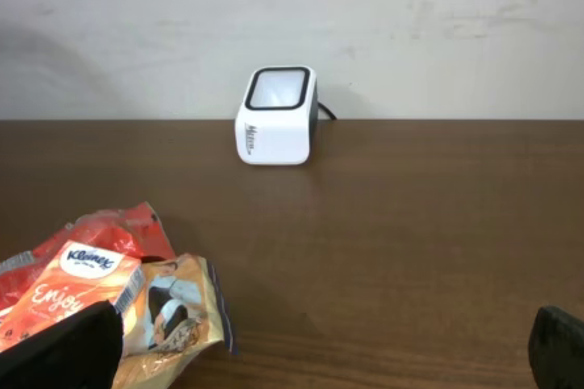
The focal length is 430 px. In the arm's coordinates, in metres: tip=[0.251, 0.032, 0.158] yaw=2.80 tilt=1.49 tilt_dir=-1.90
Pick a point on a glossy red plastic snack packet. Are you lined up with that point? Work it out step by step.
Glossy red plastic snack packet: pixel (124, 231)
Going straight down, the gripper lands: below the picture
Gap right in the picture ≈ -0.168 m
Gap up in the picture ≈ 0.202 m
Picture right, in the arm's axes = (cos(yaw), sin(yaw)) = (cos(2.80), sin(2.80)) = (-0.942, 0.335)
Picture up, in the arm's axes = (-sin(yaw), cos(yaw)) = (-0.335, -0.942)
Move = gap right · picture right + gap up · picture up = -0.168 · (-0.942, 0.335) + 0.202 · (-0.335, -0.942) = (0.091, -0.247) m
Target = tip + move = (0.251, 0.032) + (0.091, -0.247) = (0.342, -0.215) m
Length of the move = √(0.091² + (-0.247)²) = 0.263 m
Lined up (within 0.02 m)? 0.263 ≥ 0.02, so no
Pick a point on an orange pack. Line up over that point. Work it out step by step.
Orange pack: pixel (92, 275)
Going straight down, the gripper lands: below the picture
Gap right in the picture ≈ -0.150 m
Gap up in the picture ≈ 0.128 m
Picture right, in the arm's axes = (cos(yaw), sin(yaw)) = (cos(2.80), sin(2.80)) = (-0.942, 0.335)
Picture up, in the arm's axes = (-sin(yaw), cos(yaw)) = (-0.335, -0.942)
Move = gap right · picture right + gap up · picture up = -0.150 · (-0.942, 0.335) + 0.128 · (-0.335, -0.942) = (0.098, -0.171) m
Target = tip + move = (0.251, 0.032) + (0.098, -0.171) = (0.349, -0.139) m
Length of the move = √(0.098² + (-0.171)²) = 0.197 m
Already lined up (within 0.02 m)? 0.197 ≥ 0.02, so no
